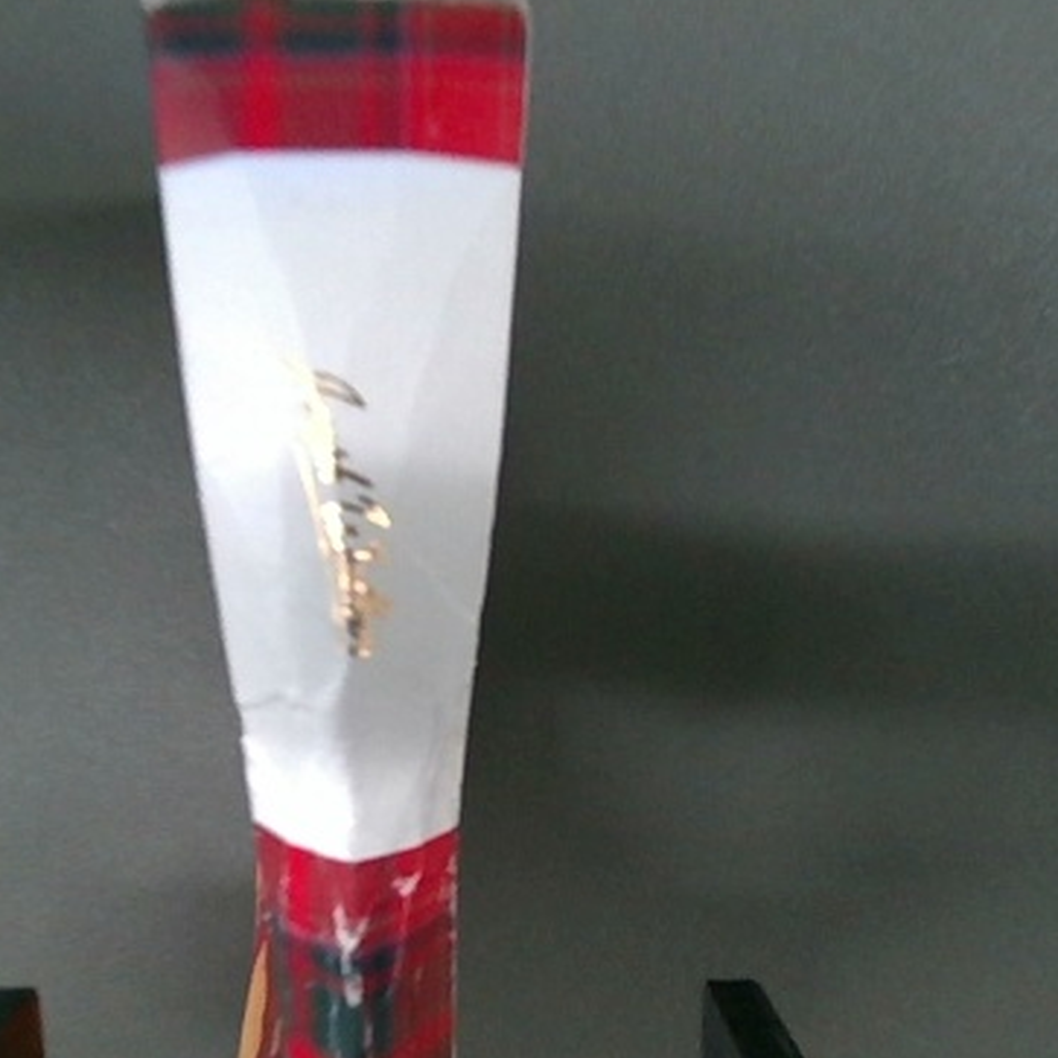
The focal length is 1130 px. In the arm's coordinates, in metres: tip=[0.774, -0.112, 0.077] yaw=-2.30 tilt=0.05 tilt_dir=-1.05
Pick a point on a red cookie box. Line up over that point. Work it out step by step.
Red cookie box: at (345, 619)
Going straight down, the gripper lands at: (364, 994)
Gap right in the image ~ 0.001 m
Gap up in the image ~ 0.059 m
Image right, in the arm's axes = (cos(yaw), sin(yaw)) = (cos(-2.30), sin(-2.30)) = (-0.666, -0.746)
Image up, in the arm's axes = (-sin(yaw), cos(yaw)) = (0.746, -0.666)
Move = gap right * image right + gap up * image up = 0.001 * (-0.666, -0.746) + 0.059 * (0.746, -0.666) = (0.043, -0.040) m
New position = tip + move = (0.774, -0.112) + (0.043, -0.040) = (0.817, -0.152) m
Distance to move = sqrt(0.043**2 + (-0.040)**2) = 0.059 m
Lined up to begin with (within 0.02 m)? 0.059 >= 0.02, so no
